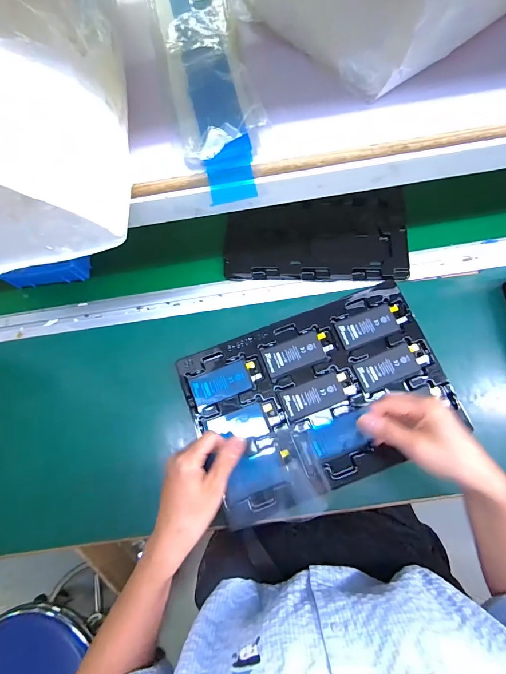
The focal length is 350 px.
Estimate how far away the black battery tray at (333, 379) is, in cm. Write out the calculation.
Edges: (222, 517), (470, 423)
Real size ≈ 35.7 cm
Size in the image = √((470 − 222)² + (517 − 423)²) = 265 px
Distance = focal length × real size ÷ size in the image = 350 × 35.7 ÷ 265 = 47.2 cm
